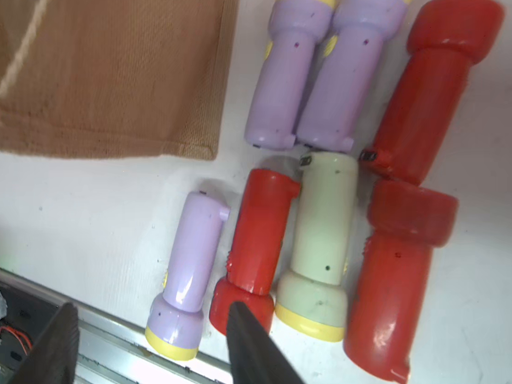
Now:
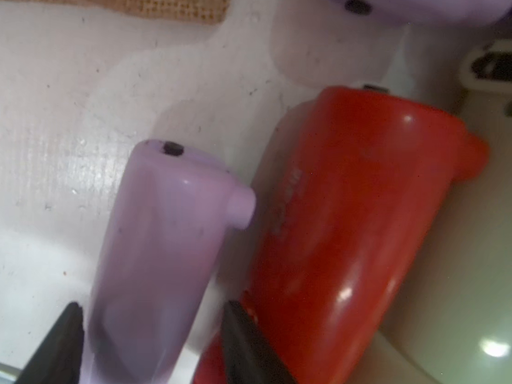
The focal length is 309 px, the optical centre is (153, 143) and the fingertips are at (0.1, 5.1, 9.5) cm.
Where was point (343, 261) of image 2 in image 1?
[253, 231]
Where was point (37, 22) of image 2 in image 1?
[146, 160]
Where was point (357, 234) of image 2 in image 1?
[257, 220]
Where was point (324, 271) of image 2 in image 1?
[247, 236]
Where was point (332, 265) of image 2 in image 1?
[249, 233]
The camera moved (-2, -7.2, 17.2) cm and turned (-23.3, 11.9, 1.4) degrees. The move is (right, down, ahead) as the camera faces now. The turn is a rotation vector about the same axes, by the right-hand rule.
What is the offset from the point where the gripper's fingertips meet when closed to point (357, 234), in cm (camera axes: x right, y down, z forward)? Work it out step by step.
In image 1: (257, 220)
Lens distortion: small
With the camera's turn undone = (257, 220) rotated by (23.3, -11.9, -1.4) degrees = (188, 90)
Parallax in x = 188 - 357 = -169 px
Pixels from centre = 188 - 153 = 35 px
Depth = (focal length * move right - pixels from centre * move ahead) / parallax = (309 * (-2) - 35 * 17.2) / (-169) = (-618 - 602) / (-169) = -1220 / (-169) = 7.2 cm
Right of the camera = (x - centre x) * depth / focal length = (357 - 153) * 7.2 / 309 = 4.8 cm
Down from the camera = (y - centre y) * depth / focal length = (234 - 143) * 7.2 / 309 = 2.1 cm
Offset = (right, down, depth) - fingertips = (4.8, 2.1, 7.2) - (0.1, 5.1, 9.5) = (4.7, -3.0, -2.3) cm
Would closing now pinch that exact spot? no
